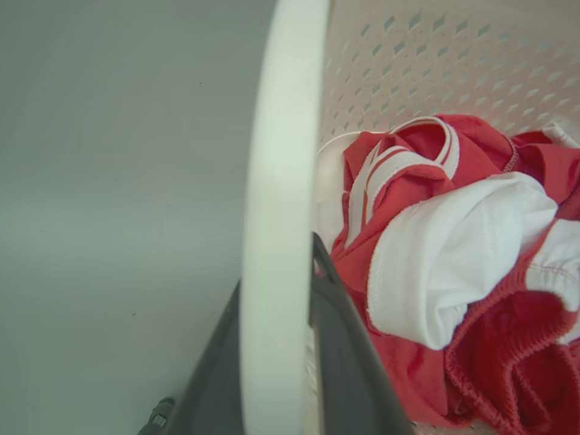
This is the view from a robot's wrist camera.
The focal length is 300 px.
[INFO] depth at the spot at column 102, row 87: 0.309m
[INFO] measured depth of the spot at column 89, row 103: 0.306m
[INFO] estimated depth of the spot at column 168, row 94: 0.313m
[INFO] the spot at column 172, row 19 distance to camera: 0.319m
